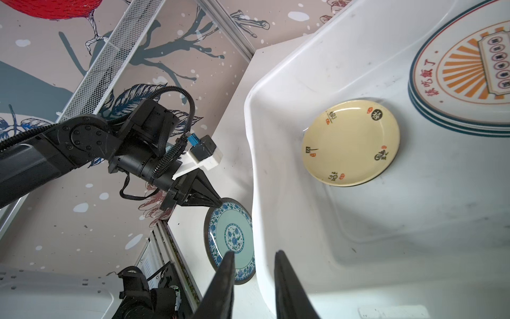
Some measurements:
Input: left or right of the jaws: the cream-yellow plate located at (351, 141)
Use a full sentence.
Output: Relative to the gripper, the cream-yellow plate is on the right.
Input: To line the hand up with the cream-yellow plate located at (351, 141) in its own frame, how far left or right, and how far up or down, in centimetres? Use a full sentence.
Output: The sideways and vertical offset from the gripper's axis to the cream-yellow plate located at (351, 141) is 17.1 centimetres to the right and 3.0 centimetres down.
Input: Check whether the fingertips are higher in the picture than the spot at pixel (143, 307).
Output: Yes.
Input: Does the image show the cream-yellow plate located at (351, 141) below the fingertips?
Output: No.
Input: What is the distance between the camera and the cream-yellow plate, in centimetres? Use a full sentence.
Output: Measured from the camera, the cream-yellow plate is 31.0 centimetres away.
